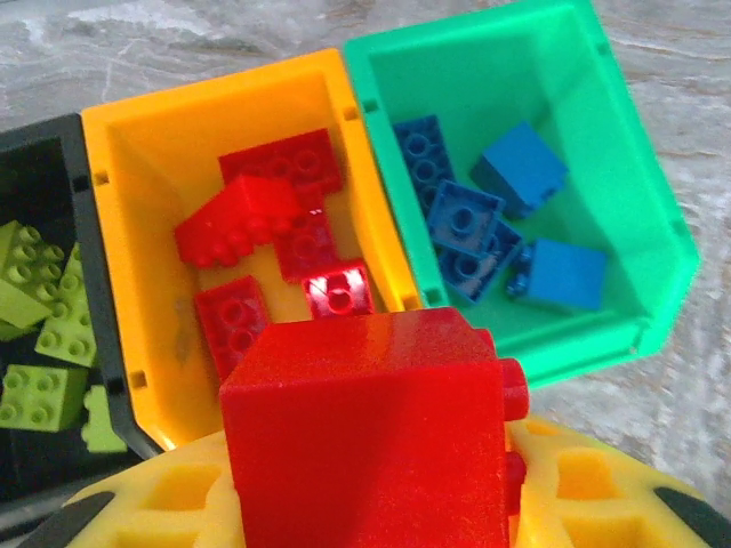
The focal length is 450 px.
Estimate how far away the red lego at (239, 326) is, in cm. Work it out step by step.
Actual size: about 3.2 cm
Edge pixels: (205, 338), (266, 318)
Size in the image = sqrt((266 - 205)^2 + (338 - 318)^2) = 64 px
Depth = focal length * actual size / size in the image = 450 * 3.2 / 64 = 22.5 cm
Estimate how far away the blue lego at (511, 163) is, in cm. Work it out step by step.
Actual size: about 4.3 cm
Edge pixels: (493, 143), (545, 201)
Size in the image = sqrt((545 - 493)^2 + (201 - 143)^2) = 78 px
Depth = focal length * actual size / size in the image = 450 * 4.3 / 78 = 24.8 cm
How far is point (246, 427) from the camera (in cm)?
6.1
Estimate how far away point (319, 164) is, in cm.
24.8
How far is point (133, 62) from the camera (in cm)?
28.9
